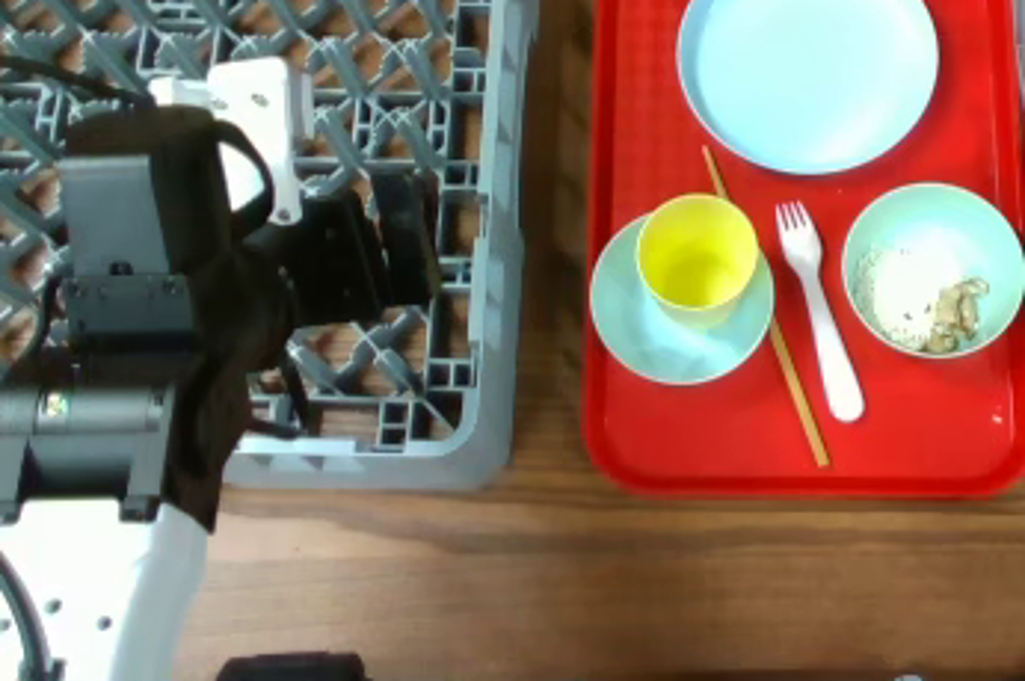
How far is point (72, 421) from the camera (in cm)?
48.2
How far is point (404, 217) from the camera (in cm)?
66.1
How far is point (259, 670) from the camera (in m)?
0.70
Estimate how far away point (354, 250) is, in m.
0.64
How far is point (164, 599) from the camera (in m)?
0.48
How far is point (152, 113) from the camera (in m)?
0.56
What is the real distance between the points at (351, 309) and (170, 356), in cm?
15.9
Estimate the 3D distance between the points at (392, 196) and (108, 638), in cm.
26.4
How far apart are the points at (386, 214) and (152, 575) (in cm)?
23.8
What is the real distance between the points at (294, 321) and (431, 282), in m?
0.07
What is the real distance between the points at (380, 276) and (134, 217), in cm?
16.0
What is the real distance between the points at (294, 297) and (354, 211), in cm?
4.9
